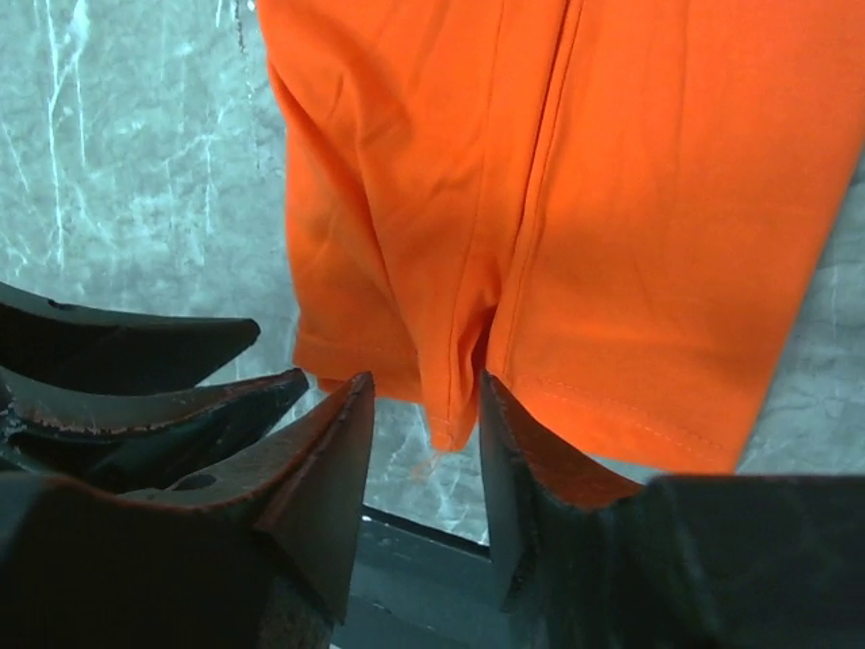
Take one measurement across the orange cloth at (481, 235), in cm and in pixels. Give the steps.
Real span ≈ 20.8 cm
Edges: (288, 235), (826, 235)
Span in the image = 826 − 288 = 538 px
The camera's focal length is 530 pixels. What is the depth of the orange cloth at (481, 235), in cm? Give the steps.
Depth = focal length × real span ÷ span in the image = 530 × 20.8 ÷ 538 = 20.5 cm
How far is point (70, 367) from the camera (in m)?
0.193
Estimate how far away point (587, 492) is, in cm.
7.1
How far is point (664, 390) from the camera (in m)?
0.198
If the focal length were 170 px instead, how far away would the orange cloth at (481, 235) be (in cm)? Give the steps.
Depth = focal length × real span ÷ span in the image = 170 × 20.8 ÷ 538 = 6.6 cm
